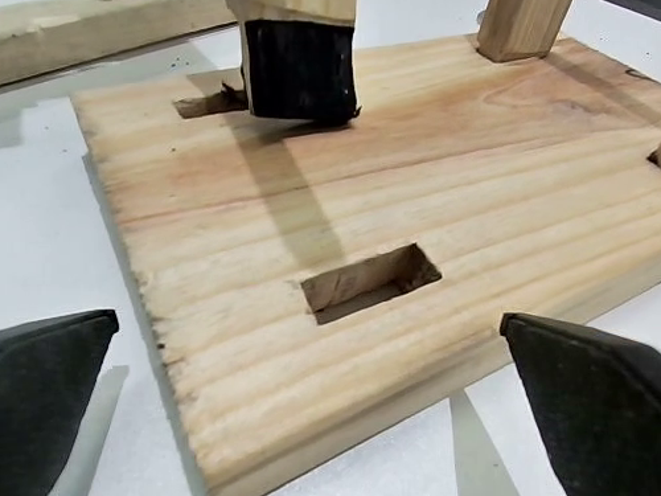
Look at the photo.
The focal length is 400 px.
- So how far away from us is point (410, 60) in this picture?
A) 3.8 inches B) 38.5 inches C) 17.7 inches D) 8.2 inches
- D
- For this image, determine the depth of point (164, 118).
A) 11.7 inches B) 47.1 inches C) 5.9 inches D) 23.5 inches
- C
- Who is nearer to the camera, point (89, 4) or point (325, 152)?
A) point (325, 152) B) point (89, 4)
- A
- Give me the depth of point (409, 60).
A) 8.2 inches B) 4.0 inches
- A
